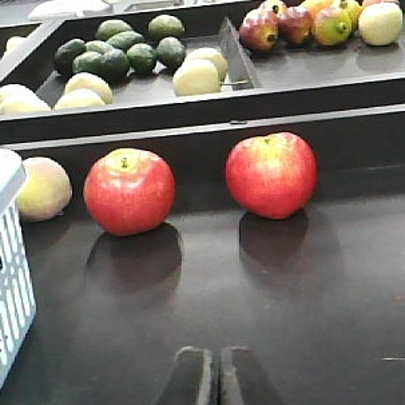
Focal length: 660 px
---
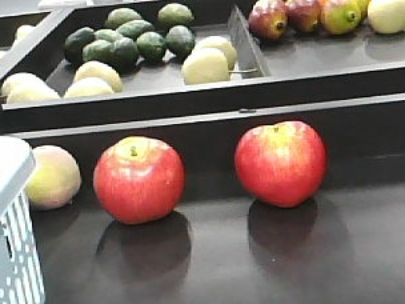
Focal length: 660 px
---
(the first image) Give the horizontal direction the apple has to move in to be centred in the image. right
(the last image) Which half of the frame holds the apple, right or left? left
